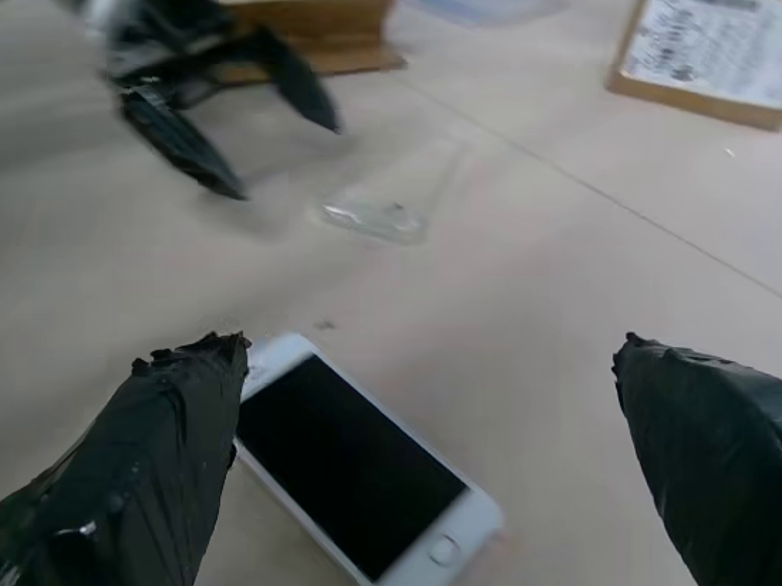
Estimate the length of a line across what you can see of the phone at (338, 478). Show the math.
Real span ~ 5.4 cm
Edge pixels: (299, 522), (393, 418)
Span in pixels = sqrt((393 - 299)**2 + (522 - 418)**2) = 140 px
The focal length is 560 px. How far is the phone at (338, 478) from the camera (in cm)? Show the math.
Depth = focal length * real span / span in pixels = 560 * 5.4 / 140 = 21.6 cm
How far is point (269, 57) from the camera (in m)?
0.33
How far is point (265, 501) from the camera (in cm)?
20.2
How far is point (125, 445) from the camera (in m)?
0.06
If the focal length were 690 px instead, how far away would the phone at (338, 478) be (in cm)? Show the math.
Depth = focal length * real span / span in pixels = 690 * 5.4 / 140 = 26.6 cm
